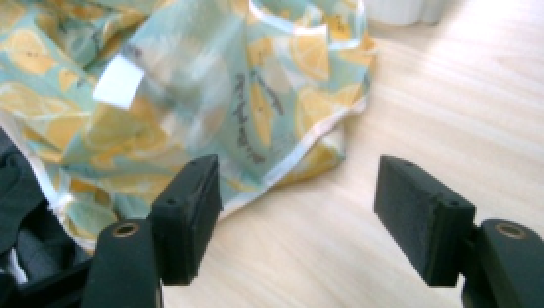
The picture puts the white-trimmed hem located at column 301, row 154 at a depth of 6 inches.
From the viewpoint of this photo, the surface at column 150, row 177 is 7 inches away.
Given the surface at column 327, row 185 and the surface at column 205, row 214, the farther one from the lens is the surface at column 327, row 185.
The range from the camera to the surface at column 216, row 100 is 6 inches.
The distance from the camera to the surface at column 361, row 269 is 6 inches.
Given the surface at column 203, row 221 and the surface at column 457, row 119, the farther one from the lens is the surface at column 457, row 119.
